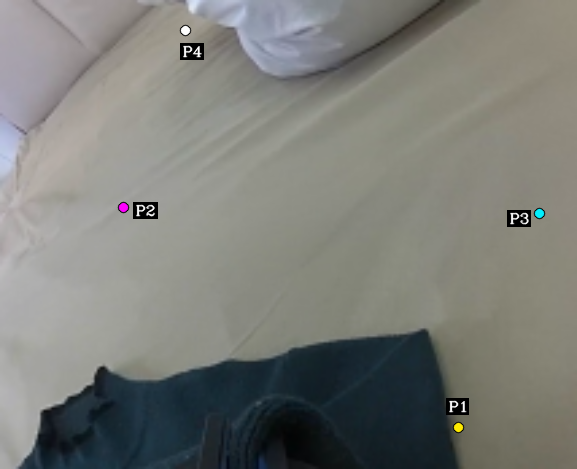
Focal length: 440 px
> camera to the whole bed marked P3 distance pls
0.217 m
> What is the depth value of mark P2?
0.499 m
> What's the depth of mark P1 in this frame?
0.179 m
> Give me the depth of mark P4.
0.883 m
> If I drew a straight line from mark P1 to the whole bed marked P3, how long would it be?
0.123 m
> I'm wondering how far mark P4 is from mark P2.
0.571 m
